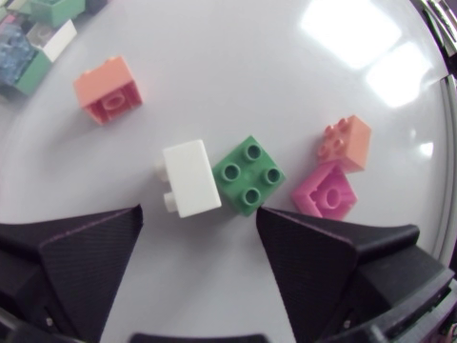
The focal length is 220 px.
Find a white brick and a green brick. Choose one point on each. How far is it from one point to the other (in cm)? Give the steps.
White brick: pixel (191, 178), depth ≈ 9.4 cm
Green brick: pixel (248, 173), depth ≈ 10.8 cm
Offset across the image ≈ 2.9 cm
Depth offset = 10.8 - 9.4 = 1.4 cm
Distance = √(offset across the image² + depth offset²) = √(2.9² + 1.4²) = 3.2 cm
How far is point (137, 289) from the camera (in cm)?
11.0
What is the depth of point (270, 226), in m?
0.09
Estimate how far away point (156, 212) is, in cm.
12.0
